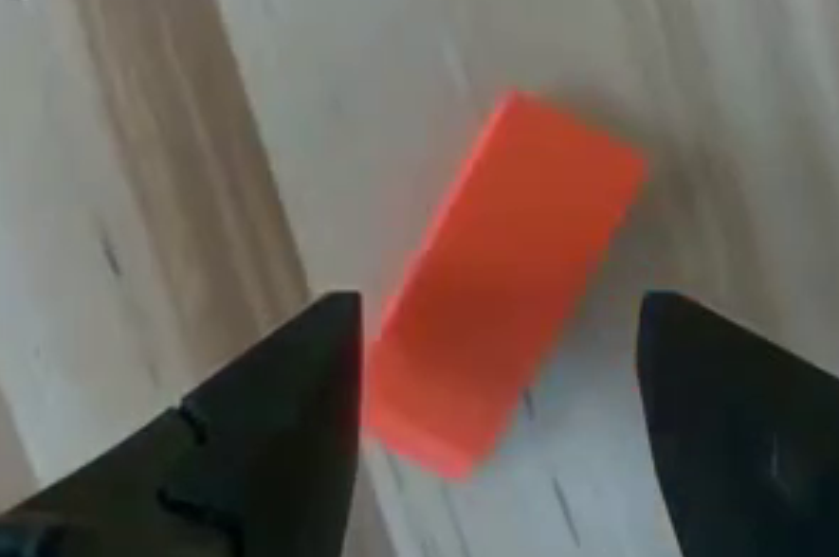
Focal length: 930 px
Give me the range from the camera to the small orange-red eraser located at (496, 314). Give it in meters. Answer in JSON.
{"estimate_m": 0.119}

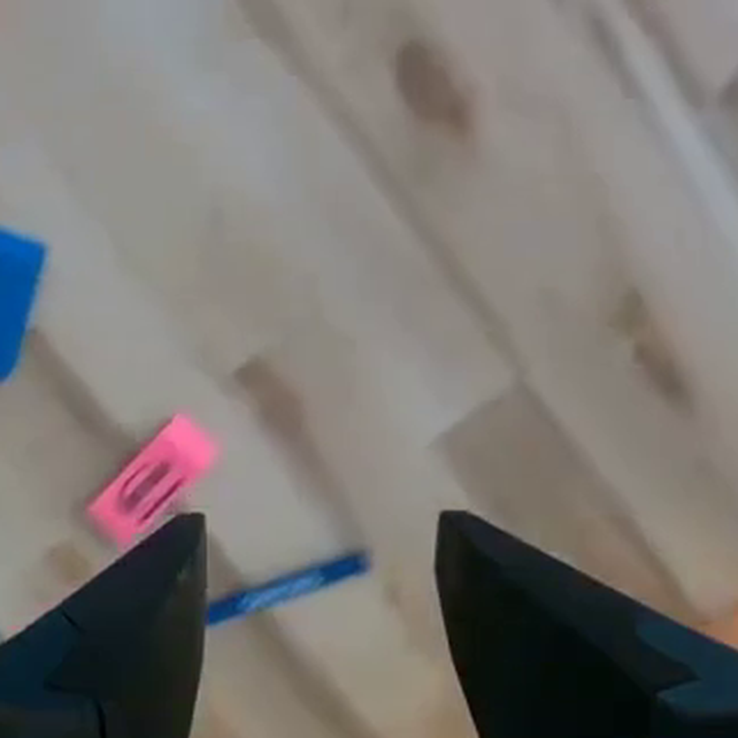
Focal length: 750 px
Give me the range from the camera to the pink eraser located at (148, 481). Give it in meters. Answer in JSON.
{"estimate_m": 0.273}

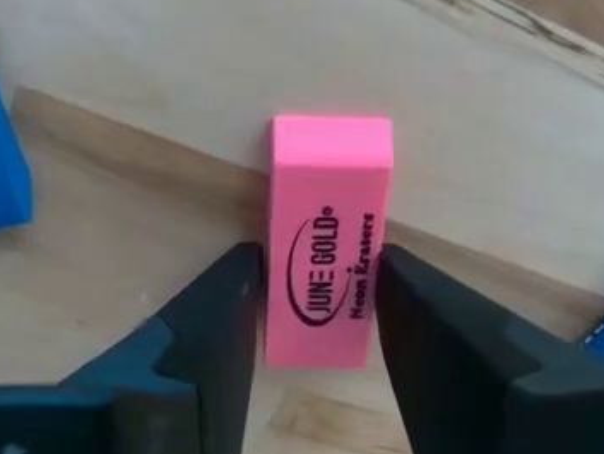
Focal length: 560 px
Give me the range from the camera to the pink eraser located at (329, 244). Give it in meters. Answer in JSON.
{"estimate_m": 0.094}

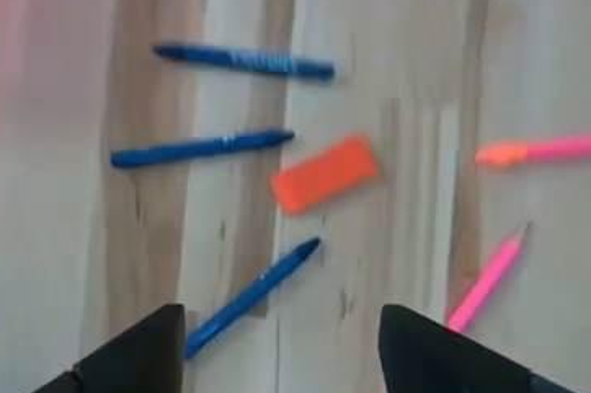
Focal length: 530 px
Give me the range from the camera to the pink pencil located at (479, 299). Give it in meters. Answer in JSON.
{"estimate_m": 0.263}

